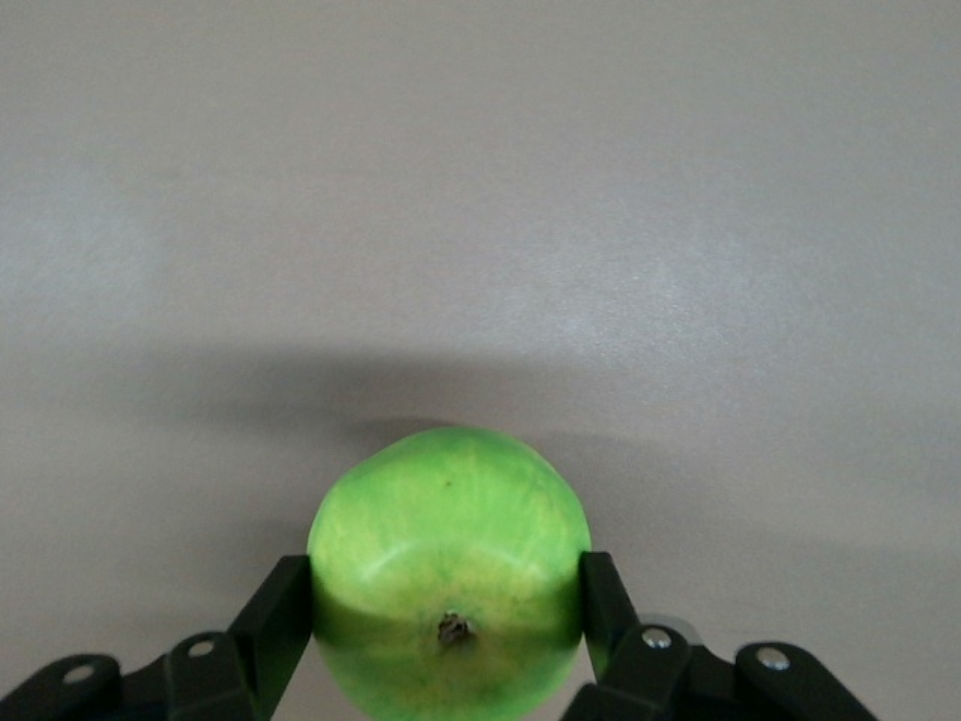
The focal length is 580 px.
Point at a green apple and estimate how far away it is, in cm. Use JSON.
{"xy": [448, 541], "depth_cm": 13.3}
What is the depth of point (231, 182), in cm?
22.2
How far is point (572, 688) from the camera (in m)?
0.23
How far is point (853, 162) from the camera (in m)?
0.21
